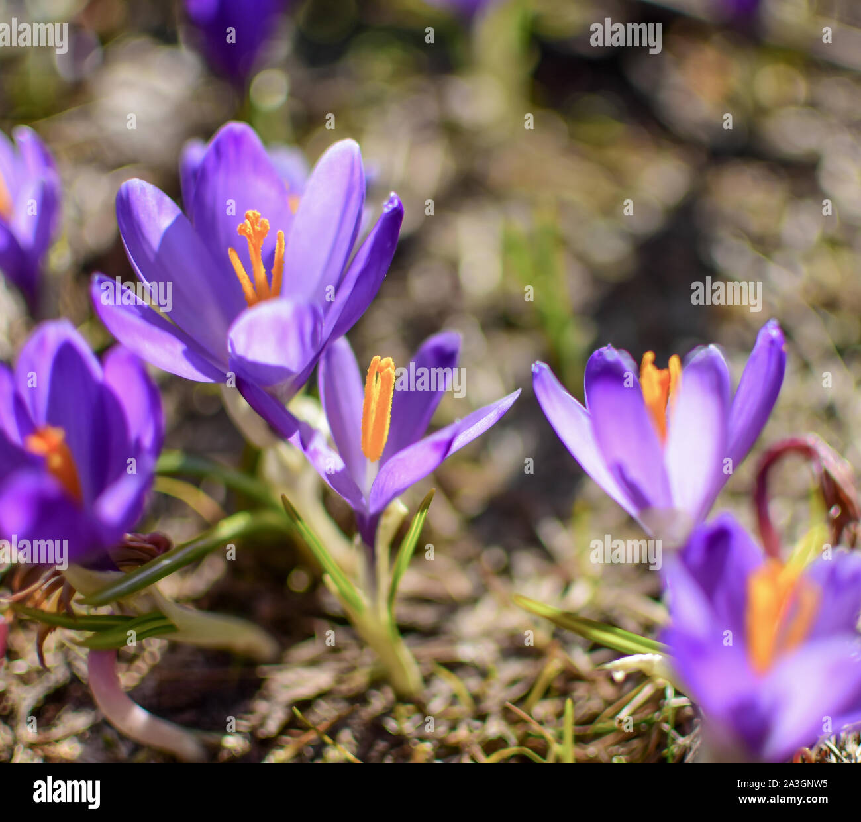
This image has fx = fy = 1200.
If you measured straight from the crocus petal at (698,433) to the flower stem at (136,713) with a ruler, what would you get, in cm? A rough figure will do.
About 12 cm.

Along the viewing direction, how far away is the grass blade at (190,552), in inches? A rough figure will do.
About 9 in.

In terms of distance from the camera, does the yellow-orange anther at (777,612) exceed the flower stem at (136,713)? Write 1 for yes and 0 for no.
0

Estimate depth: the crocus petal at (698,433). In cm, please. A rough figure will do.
About 21 cm.

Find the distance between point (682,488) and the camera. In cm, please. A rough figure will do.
About 21 cm.

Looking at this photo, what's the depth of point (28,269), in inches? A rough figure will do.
About 10 in.

